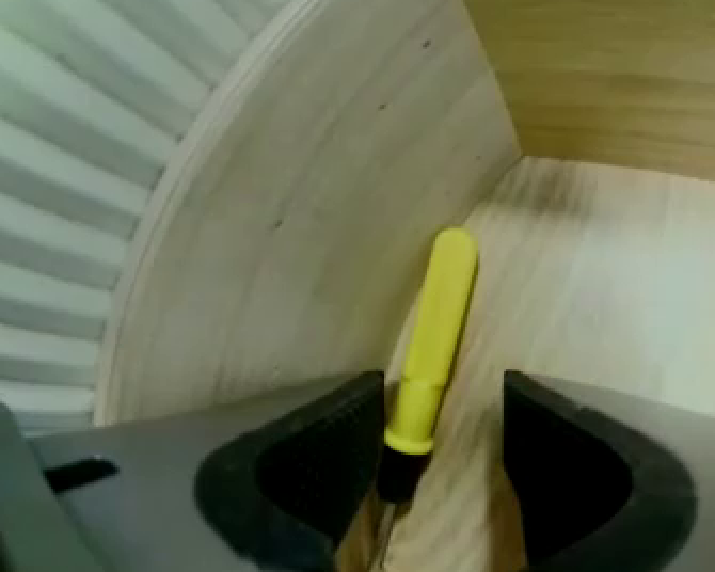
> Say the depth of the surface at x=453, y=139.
I'd say 9.5 cm.
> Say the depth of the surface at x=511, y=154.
I'd say 11.3 cm.
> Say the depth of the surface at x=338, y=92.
I'd say 6.7 cm.
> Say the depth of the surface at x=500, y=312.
I'd say 11.1 cm.
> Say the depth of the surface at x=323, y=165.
I'd say 7.9 cm.
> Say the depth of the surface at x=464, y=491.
I'd say 10.5 cm.
